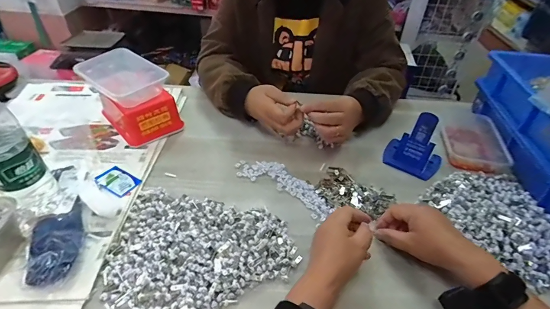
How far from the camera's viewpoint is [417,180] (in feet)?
1.93

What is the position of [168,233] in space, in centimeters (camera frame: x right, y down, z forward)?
(-15.5, 11.4, 47.1)

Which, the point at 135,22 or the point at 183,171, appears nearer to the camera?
the point at 183,171

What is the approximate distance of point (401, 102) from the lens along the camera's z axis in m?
0.76

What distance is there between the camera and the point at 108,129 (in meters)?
0.65

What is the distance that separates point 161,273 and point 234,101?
368 millimetres

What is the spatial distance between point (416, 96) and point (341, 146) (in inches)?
50.87

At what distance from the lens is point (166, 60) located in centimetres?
201.8

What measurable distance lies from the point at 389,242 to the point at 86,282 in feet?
1.35

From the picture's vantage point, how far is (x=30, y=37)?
6.148 feet

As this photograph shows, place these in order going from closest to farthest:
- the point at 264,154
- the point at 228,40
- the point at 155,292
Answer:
the point at 155,292 → the point at 264,154 → the point at 228,40

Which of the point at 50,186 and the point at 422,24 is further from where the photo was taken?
the point at 422,24

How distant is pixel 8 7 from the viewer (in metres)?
1.75

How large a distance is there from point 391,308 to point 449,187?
249mm

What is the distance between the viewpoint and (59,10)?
1.75 metres

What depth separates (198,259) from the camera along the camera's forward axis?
440 mm

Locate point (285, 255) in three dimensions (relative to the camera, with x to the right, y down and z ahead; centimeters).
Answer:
(1.4, 14.2, 45.7)

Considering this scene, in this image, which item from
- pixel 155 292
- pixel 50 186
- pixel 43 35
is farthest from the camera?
pixel 43 35

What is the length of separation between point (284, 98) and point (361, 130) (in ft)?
0.61

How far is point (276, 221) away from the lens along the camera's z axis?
0.50m

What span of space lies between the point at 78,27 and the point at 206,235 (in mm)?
1899

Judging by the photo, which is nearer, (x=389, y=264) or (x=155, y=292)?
(x=155, y=292)

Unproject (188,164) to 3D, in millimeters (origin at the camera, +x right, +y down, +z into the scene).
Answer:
(-160, 18, 599)
